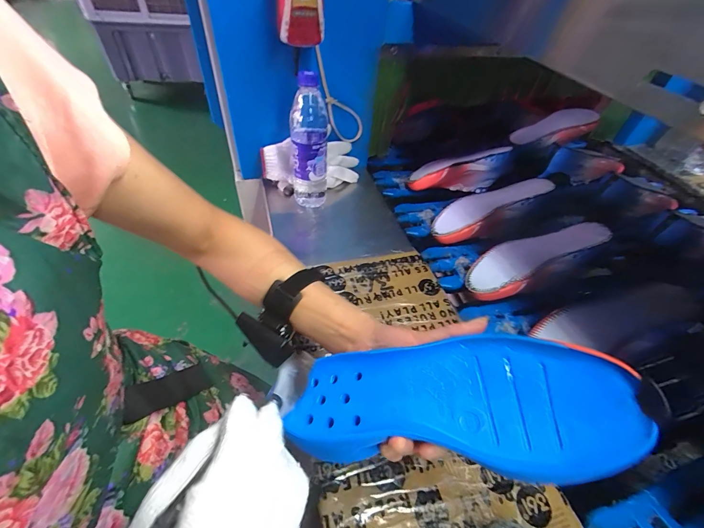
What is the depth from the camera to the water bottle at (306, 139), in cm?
56.4
